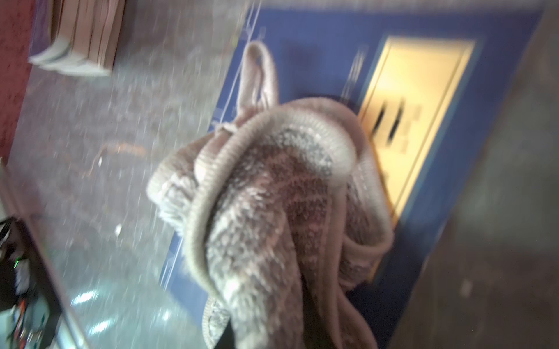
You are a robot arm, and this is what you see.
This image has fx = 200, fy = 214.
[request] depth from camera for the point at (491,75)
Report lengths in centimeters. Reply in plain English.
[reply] Roughly 7.0 centimeters.
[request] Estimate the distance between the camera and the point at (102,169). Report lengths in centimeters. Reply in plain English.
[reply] I'd say 21.5 centimeters.
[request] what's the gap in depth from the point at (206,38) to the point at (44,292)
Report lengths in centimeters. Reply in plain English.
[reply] Roughly 8.0 centimeters farther from the camera.
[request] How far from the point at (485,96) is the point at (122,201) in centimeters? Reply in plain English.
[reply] Best guess: 26.2 centimeters.
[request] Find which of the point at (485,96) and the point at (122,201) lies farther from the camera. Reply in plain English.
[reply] That would be the point at (122,201).
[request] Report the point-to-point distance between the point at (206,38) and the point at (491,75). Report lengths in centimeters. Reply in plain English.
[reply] They're about 17.2 centimeters apart.
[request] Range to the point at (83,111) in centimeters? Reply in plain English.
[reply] Approximately 24.7 centimeters.
